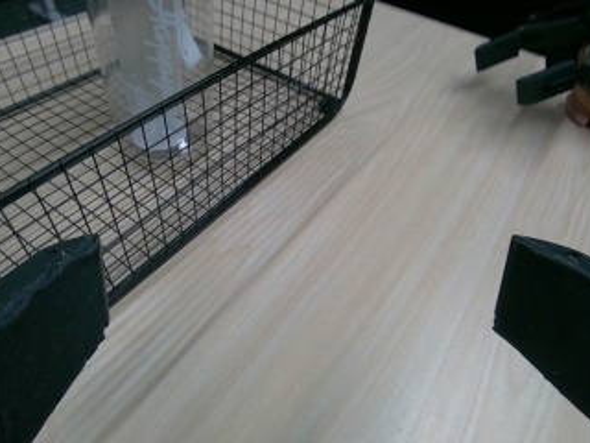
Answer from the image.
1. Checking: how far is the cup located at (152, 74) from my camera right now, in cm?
23.2
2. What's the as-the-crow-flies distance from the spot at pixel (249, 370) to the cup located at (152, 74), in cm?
17.8
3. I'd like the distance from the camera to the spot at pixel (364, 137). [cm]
35.7
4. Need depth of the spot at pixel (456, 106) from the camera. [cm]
40.7
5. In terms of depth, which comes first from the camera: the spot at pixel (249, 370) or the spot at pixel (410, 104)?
spot at pixel (249, 370)
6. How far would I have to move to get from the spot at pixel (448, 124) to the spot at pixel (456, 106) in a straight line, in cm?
3.6
